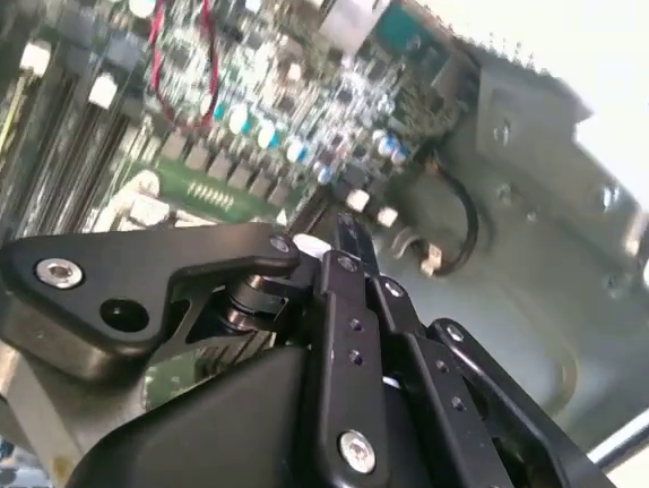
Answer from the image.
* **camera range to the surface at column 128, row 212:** 195 mm.
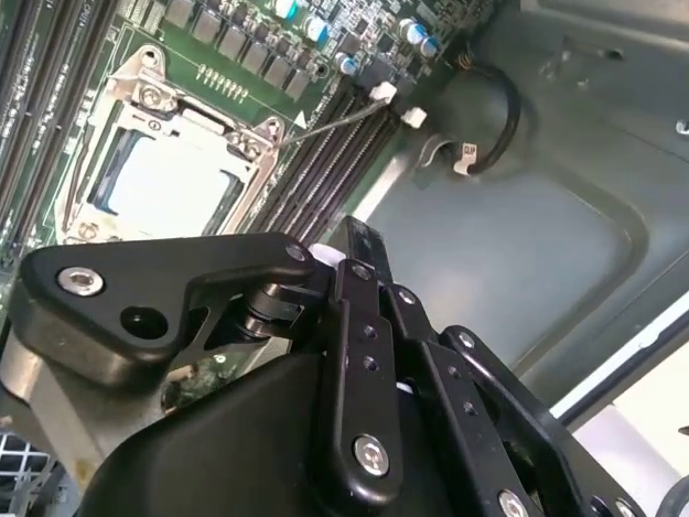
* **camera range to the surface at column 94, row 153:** 179 mm.
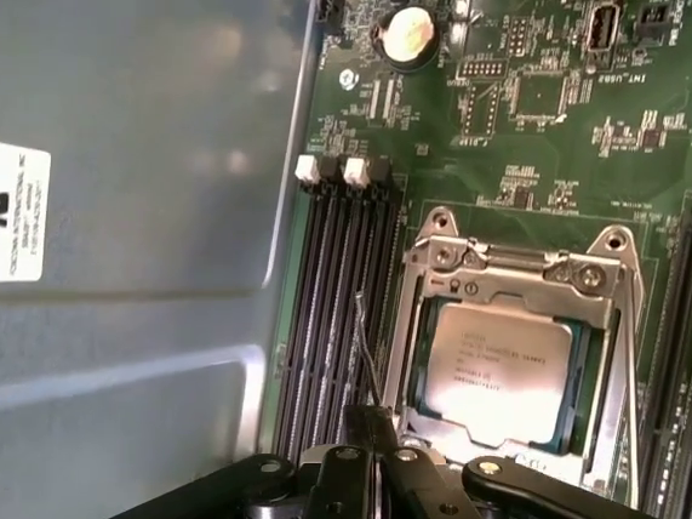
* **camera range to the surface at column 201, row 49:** 146 mm.
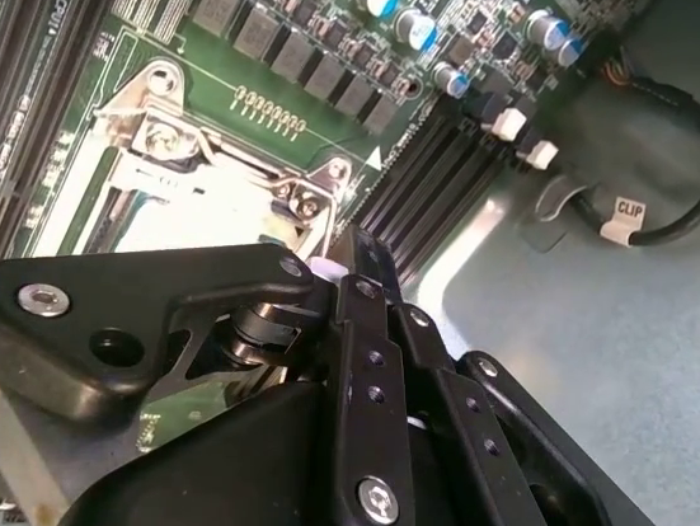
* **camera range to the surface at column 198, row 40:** 118 mm.
